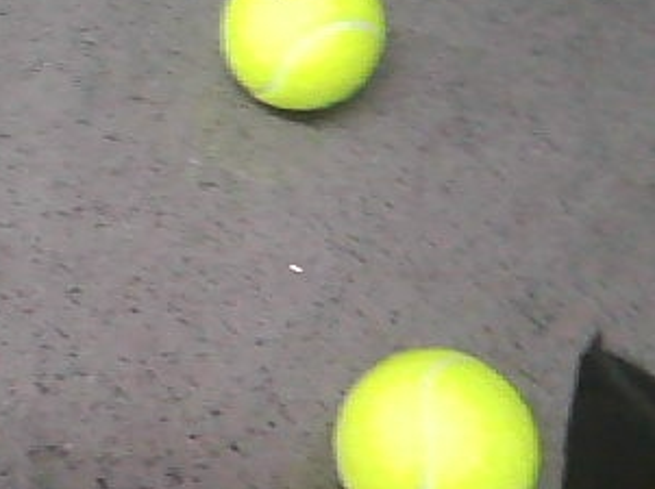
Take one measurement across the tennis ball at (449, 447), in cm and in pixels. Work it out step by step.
True span ≈ 6.6 cm
Endpoints: (337, 460), (536, 438)
Span in pixels = sqrt((536 - 337)^2 + (460 - 438)^2) = 200 px
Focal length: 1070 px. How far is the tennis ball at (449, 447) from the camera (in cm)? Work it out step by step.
Distance = focal length * true span / span in pixels = 1070 * 6.6 / 200 = 35.3 cm
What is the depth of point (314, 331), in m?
0.423
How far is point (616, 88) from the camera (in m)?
0.518
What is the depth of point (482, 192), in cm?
47.2
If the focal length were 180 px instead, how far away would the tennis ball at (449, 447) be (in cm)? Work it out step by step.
Distance = focal length * true span / span in pixels = 180 * 6.6 / 200 = 5.9 cm
